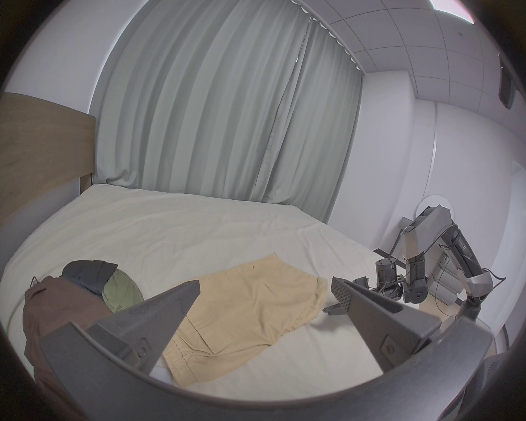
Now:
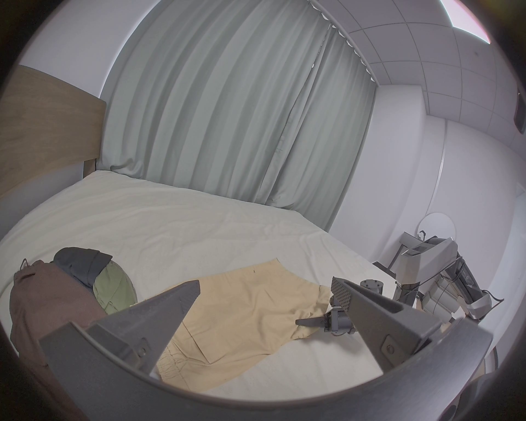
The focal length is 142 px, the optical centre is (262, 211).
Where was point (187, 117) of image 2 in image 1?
[177, 124]
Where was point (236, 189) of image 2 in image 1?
[231, 190]
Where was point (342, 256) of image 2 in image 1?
[341, 245]
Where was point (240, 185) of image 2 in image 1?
[235, 185]
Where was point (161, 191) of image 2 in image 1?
[158, 198]
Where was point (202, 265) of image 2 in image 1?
[203, 265]
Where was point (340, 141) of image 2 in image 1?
[331, 132]
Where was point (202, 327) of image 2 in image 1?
[206, 321]
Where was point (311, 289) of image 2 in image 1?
[309, 281]
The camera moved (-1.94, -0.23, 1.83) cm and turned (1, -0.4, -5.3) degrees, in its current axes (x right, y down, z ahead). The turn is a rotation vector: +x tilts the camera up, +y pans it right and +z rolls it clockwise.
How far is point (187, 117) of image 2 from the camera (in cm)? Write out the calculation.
Match in image 1: (177, 124)
Lens distortion: too large to triangulate
Depth by eye ~ 82.6 cm
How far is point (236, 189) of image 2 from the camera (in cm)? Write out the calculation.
Match in image 1: (231, 190)
Lens distortion: small
With the camera's turn undone = (231, 190) rotated by (-1, 0.4, 5.3) degrees = (234, 190)
Disparity in x = 234 - 236 = -2 px, too small to triangulate
Depth by eye ~ 129.0 cm
